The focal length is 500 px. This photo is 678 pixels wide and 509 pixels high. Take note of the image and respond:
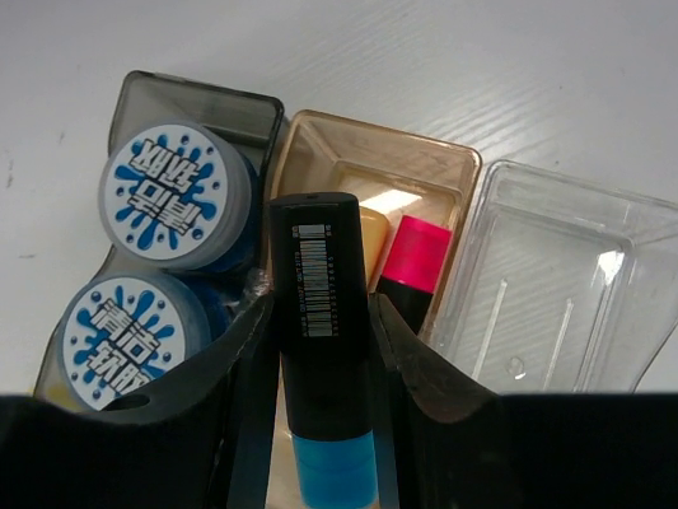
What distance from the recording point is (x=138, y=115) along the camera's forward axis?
0.730 feet

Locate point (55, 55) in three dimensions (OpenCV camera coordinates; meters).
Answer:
(-0.180, -0.126, 0.314)

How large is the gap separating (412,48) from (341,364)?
195 mm

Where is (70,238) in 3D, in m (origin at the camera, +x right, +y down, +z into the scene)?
(-0.160, -0.010, 0.299)

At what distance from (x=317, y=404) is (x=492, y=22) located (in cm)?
22.1

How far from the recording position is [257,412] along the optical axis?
0.307ft

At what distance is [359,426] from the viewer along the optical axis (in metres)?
0.141

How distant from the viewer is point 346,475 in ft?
0.495

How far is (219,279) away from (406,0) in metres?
0.179

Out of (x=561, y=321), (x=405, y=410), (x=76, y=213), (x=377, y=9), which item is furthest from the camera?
(x=76, y=213)

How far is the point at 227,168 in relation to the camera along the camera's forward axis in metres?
0.203

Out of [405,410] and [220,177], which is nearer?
[405,410]

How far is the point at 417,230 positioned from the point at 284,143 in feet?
0.249

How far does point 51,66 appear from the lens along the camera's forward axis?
0.314 m

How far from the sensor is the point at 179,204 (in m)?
0.206

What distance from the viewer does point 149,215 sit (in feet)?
0.685

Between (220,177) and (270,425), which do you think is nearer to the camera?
(270,425)

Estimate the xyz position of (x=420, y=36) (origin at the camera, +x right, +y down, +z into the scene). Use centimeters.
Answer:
(4.4, -11.7, 26.6)

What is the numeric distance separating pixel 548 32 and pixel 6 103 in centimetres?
32.8

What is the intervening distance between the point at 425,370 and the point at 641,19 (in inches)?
9.71

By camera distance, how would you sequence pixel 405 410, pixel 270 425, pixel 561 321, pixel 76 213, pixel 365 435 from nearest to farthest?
pixel 405 410, pixel 270 425, pixel 365 435, pixel 561 321, pixel 76 213

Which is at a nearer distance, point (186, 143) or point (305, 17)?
point (186, 143)

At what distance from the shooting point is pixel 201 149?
8.11 inches
